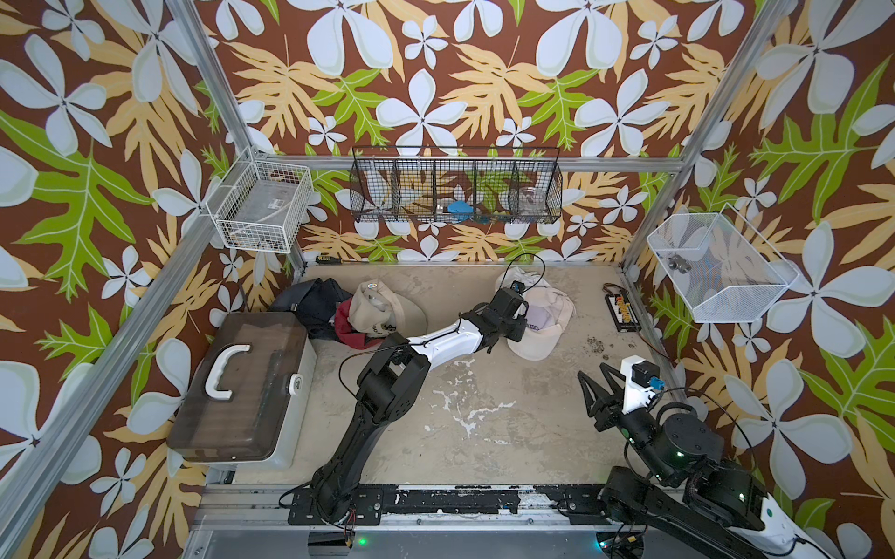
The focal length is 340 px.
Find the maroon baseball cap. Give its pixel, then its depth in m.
(353, 338), 0.902 m
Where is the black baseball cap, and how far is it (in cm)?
(316, 300), 102.5 cm
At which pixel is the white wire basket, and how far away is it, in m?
(256, 206), 0.868 m
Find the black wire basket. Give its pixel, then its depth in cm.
(405, 185), 99.8 cm
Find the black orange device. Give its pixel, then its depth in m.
(624, 313), 1.075 m
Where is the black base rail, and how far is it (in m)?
(582, 504), 0.754 m
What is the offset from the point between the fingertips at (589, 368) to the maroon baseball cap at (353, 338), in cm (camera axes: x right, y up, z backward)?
-51.9, 2.7, -25.1
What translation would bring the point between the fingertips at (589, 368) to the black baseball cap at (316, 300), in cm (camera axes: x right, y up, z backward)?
-66.1, 12.7, -37.4
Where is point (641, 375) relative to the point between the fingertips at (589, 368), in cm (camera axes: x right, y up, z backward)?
2.3, 1.7, 13.2
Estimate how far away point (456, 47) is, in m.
0.747
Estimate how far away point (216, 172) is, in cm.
82.0
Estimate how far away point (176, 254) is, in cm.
68.0
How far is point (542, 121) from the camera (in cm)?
87.8
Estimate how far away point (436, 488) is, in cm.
78.8
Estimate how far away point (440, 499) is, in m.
0.770
